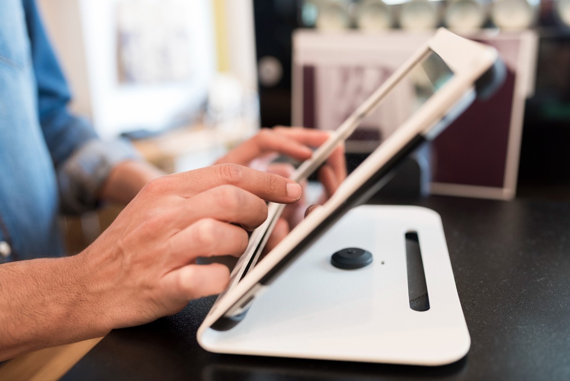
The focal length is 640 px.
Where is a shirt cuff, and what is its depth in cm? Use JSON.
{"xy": [90, 172], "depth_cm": 72.6}
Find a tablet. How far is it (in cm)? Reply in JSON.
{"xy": [416, 123], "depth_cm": 31.5}
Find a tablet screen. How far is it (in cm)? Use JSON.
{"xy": [342, 160], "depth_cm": 46.4}
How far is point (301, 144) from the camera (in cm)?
56.5
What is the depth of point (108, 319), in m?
0.381
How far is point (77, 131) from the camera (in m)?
0.753
